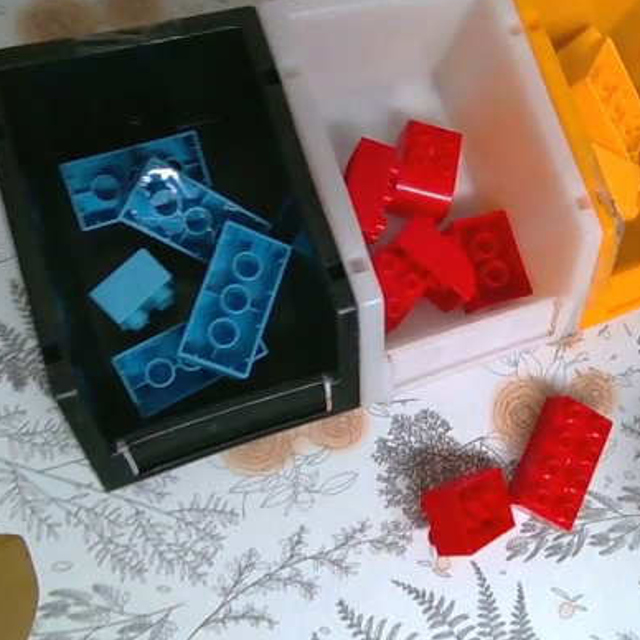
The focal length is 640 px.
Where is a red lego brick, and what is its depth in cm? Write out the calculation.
Pixel: (560, 459)
Edges: (538, 513), (581, 405)
Span in the image = √((581 - 538)² + (513 - 405)²) = 116 px
True span ≈ 6.1 cm
Depth = focal length · true span / span in the image = 640 · 6.1 / 116 = 33.7 cm
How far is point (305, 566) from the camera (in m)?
0.316
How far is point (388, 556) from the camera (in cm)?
32.4
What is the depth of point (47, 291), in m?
0.238
